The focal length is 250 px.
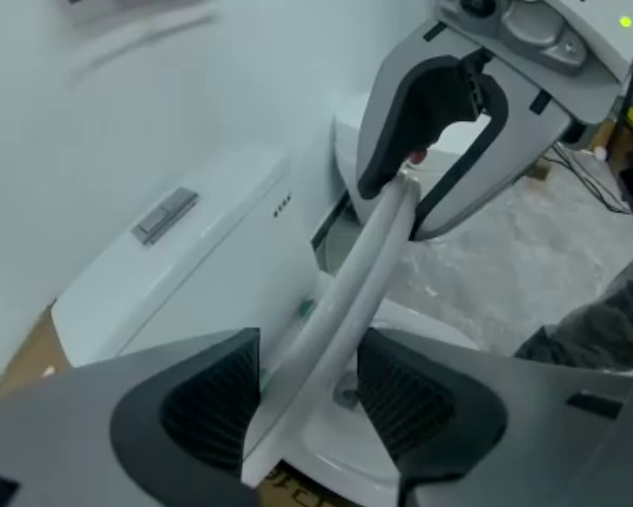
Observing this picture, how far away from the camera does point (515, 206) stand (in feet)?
3.499

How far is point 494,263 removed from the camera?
3.079 ft

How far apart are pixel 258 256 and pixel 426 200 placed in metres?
0.274

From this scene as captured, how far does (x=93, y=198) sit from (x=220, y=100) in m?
0.321

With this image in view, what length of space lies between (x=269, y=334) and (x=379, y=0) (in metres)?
1.497

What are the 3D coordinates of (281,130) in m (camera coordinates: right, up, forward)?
(-0.101, 0.350, 0.657)

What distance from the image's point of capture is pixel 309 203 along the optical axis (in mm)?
944

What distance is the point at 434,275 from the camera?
972mm

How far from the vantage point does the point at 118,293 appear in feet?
0.740

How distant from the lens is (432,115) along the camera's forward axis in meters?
0.145

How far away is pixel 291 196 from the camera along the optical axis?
14.80 inches

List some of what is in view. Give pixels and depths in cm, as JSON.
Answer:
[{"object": "lid", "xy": [344, 276], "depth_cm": 10.4}]

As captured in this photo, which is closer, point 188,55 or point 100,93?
point 100,93

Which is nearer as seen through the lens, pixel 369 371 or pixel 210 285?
pixel 369 371

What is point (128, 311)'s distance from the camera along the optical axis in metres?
0.217

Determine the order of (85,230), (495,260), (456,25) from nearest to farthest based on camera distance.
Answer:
(456,25), (85,230), (495,260)

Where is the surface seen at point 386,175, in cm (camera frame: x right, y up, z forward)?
(4.2, 4.6, 14.2)

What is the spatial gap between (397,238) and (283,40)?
696 mm
